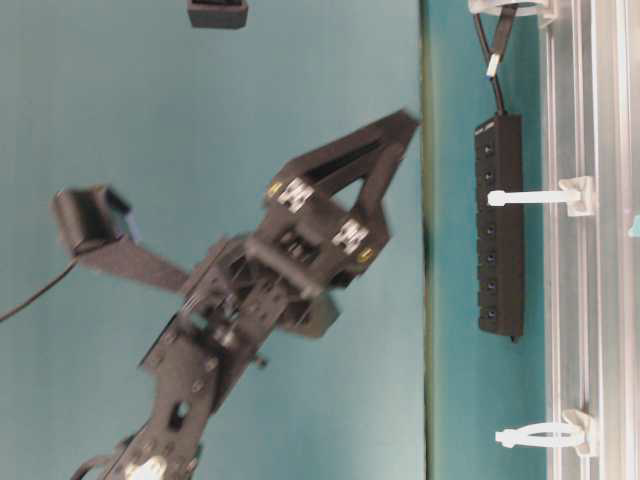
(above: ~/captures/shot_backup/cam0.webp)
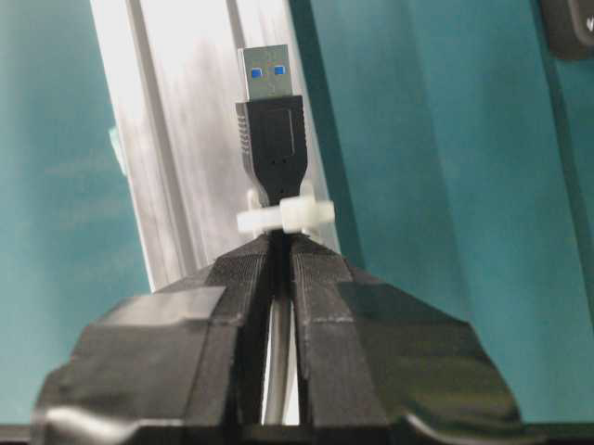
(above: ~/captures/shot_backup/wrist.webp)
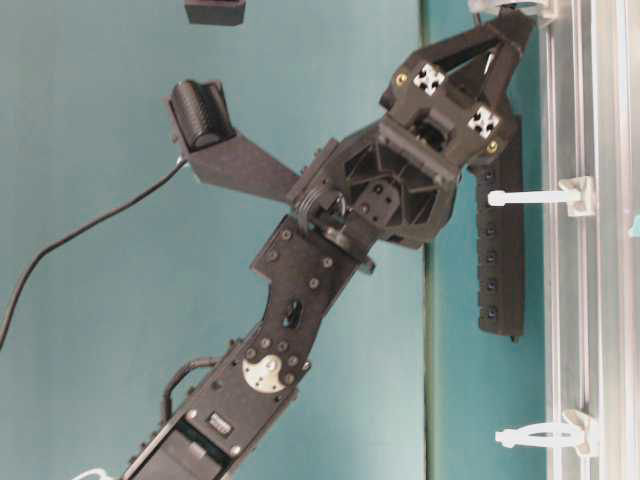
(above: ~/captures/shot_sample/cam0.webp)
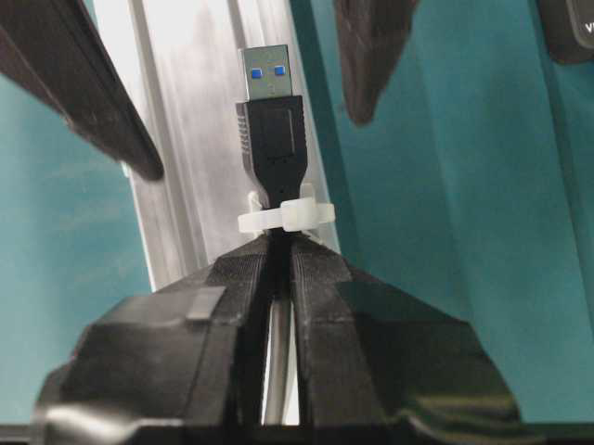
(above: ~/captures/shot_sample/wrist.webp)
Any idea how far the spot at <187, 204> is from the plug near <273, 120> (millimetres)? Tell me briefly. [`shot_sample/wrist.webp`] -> Straight line: 51 mm.
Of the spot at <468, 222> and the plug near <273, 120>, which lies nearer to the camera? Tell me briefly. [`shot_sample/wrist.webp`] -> The plug near <273, 120>, it seems.
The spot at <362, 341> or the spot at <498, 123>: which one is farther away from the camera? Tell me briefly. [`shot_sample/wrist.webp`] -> Farther: the spot at <498, 123>
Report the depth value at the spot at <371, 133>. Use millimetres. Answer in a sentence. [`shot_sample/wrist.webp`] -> The spot at <371, 133> sits about 213 mm away.
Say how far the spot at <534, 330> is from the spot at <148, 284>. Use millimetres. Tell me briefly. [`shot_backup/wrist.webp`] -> roughly 137 mm
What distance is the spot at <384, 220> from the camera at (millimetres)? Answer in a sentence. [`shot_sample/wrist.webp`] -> The depth is 213 mm.
